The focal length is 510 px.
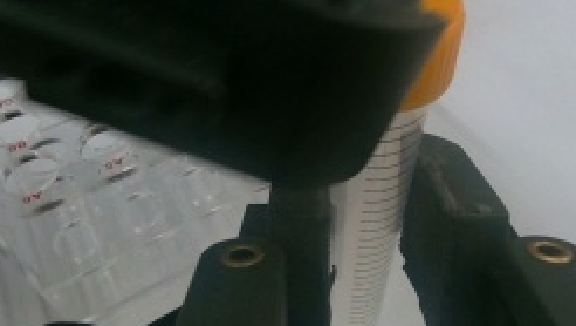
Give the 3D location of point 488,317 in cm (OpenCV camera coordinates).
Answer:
(3.2, 2.5, 7.9)

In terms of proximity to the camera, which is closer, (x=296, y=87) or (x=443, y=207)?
(x=296, y=87)

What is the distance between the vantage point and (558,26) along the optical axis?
0.999 ft

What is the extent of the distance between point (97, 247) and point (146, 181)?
0.041 meters

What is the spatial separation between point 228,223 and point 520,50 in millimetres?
202

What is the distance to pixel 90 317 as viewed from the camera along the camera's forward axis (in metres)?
0.201

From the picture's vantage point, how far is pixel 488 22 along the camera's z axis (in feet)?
1.027

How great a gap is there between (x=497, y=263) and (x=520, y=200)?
0.165 m

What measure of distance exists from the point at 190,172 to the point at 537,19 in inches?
9.65

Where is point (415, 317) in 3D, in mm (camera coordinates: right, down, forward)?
(50, 60, 191)

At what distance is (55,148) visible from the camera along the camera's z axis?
0.171 metres

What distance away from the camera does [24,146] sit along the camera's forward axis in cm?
17.1

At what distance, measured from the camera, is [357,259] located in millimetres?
97

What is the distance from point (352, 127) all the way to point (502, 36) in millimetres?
289

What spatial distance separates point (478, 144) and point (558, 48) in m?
0.099

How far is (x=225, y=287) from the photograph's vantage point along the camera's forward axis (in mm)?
66

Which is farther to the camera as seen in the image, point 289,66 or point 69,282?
point 69,282

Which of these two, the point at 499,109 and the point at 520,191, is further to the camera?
the point at 499,109

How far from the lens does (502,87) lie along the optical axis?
10.73 inches

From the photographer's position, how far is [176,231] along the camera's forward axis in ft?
0.666

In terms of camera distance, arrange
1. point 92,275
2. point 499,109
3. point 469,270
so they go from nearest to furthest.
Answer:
point 469,270, point 92,275, point 499,109

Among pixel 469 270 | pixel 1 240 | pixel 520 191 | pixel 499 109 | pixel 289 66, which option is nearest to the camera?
pixel 289 66

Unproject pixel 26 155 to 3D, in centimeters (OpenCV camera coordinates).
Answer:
(-8.3, -0.2, 16.8)
